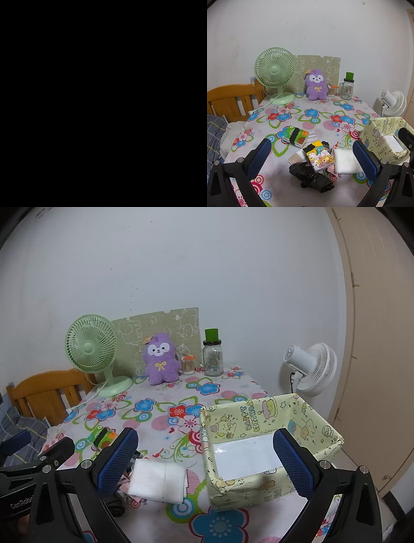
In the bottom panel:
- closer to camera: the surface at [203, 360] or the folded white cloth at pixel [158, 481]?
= folded white cloth at pixel [158, 481]
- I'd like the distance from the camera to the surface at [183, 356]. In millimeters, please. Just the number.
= 695
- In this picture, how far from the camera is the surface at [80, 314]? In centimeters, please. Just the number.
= 57.2
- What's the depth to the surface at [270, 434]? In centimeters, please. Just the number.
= 30.6
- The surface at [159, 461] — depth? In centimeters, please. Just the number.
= 27.7
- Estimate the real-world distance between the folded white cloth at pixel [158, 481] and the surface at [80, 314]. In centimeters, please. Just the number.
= 79.5
